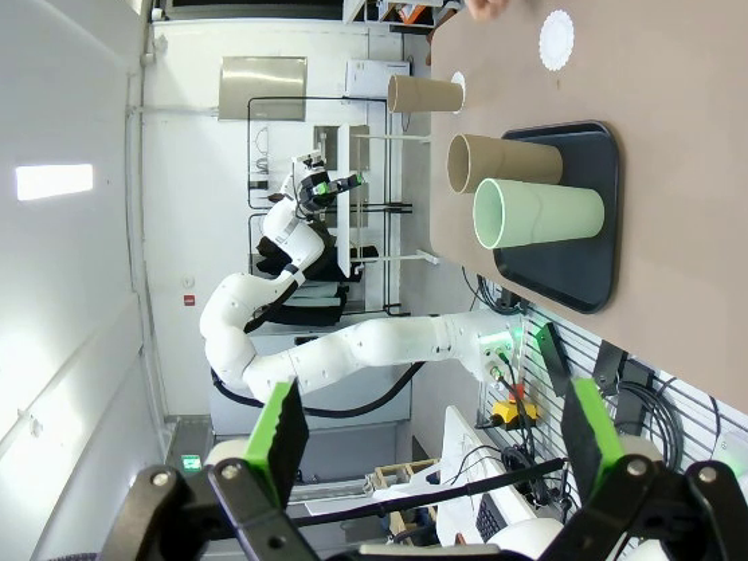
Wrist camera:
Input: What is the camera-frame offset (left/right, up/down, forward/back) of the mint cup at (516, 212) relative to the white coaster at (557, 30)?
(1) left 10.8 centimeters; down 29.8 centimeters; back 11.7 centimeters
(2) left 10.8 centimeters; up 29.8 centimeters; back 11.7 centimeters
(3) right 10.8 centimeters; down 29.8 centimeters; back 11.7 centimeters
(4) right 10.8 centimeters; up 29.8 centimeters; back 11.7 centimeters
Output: 1
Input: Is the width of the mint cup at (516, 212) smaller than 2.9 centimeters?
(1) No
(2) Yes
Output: 1
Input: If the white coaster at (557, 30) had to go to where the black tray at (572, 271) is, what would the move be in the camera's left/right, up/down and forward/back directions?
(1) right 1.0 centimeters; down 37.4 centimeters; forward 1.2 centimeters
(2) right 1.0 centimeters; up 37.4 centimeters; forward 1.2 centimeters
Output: 1
